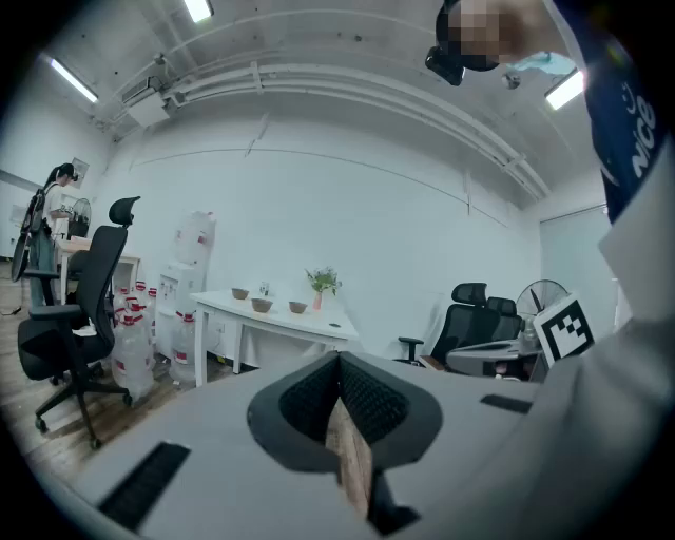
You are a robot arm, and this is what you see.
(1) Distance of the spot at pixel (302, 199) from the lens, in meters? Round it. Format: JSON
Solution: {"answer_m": 1.3}
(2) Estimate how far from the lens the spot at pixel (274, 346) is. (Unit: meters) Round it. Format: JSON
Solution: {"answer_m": 1.3}
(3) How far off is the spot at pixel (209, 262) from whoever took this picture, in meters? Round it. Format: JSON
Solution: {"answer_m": 1.3}
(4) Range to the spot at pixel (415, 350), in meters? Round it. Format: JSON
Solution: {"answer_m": 1.2}
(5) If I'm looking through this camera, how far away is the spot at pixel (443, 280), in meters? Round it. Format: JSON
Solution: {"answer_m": 1.4}
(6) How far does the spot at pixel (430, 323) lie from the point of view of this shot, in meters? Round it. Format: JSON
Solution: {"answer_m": 1.3}
